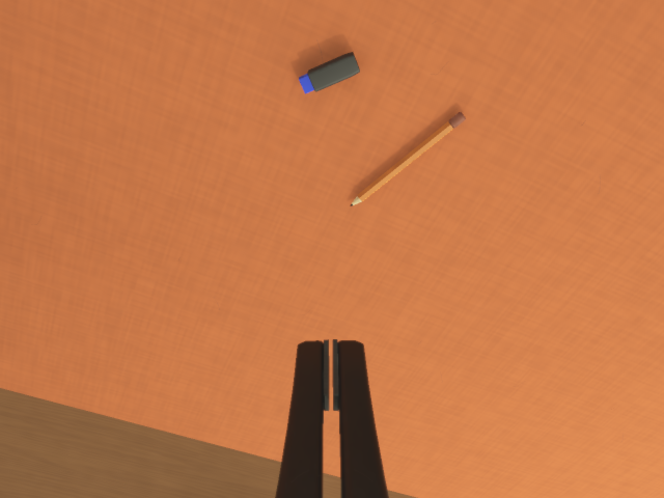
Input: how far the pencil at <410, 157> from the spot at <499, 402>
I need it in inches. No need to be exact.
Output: ~12 inches
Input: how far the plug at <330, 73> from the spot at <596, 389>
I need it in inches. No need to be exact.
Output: ~17 inches
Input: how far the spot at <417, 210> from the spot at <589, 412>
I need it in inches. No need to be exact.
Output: ~13 inches
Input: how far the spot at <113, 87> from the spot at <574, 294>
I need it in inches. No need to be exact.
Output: ~17 inches
